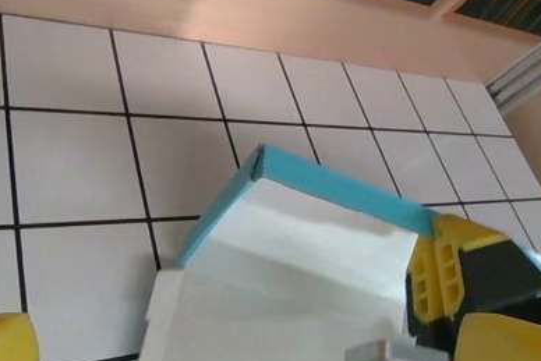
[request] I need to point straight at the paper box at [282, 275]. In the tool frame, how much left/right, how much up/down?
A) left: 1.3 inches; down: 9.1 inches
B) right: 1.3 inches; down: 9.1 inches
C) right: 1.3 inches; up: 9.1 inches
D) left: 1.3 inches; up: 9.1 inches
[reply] B
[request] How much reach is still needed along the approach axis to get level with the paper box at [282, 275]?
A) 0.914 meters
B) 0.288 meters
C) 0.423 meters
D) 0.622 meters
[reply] B
